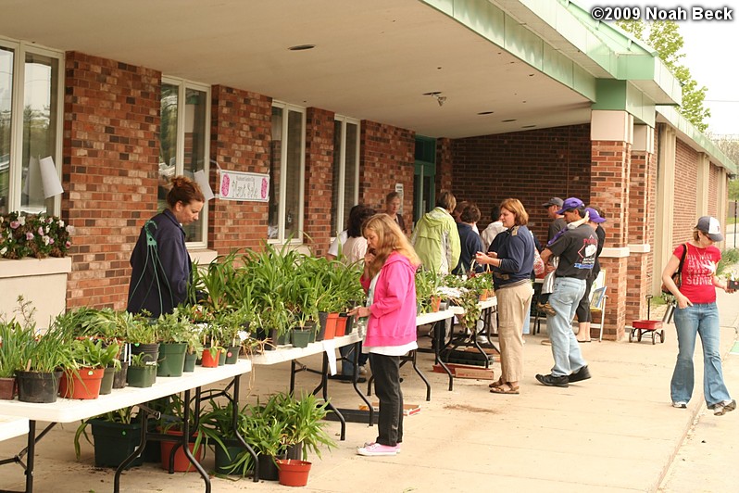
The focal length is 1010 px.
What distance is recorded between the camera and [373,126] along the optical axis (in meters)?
16.5

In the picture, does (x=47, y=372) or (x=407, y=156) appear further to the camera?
(x=407, y=156)

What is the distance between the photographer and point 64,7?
7.54m

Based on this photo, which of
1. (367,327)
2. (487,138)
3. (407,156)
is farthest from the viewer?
(487,138)

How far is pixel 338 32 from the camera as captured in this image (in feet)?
30.0

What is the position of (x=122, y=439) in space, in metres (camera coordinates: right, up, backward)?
(-1.52, -1.19, -6.20)

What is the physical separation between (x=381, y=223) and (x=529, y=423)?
259cm

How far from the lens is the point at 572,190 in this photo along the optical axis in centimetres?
2094

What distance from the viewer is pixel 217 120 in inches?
459

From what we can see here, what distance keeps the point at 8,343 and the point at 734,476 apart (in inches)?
200

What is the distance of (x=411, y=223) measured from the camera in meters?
18.6

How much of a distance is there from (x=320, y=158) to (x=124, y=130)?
498 cm

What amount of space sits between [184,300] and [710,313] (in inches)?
191

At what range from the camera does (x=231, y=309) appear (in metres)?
6.32

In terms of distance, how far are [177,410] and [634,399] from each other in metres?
5.06

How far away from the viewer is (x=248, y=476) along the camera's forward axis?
20.7ft

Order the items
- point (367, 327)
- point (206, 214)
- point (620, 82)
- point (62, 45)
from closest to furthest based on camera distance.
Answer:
point (367, 327) → point (62, 45) → point (206, 214) → point (620, 82)

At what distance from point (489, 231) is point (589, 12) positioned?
3469mm

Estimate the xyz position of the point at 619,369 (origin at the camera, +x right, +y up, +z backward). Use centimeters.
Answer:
(292, -144, -1177)

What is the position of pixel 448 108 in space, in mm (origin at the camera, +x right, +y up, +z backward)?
(1238, 2150, -15711)

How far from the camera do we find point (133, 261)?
6.41 m

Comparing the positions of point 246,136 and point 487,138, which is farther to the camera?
point 487,138

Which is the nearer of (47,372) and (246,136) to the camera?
(47,372)
